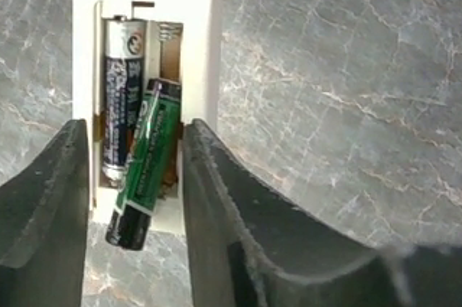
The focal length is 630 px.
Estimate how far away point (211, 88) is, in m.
0.16
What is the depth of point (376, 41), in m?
0.29
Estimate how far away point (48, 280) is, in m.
0.08
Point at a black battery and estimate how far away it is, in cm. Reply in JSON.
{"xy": [119, 95], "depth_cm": 15.6}
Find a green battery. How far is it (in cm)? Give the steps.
Location: (146, 162)
Edges: (125, 248), (172, 81)
Span in pixels = √((172 - 125)² + (248 - 81)²) = 173 px
Physical span ≈ 4.2 cm
Distance from the camera = focal length · physical span / span in pixels = 630 · 4.2 / 173 = 15.3 cm
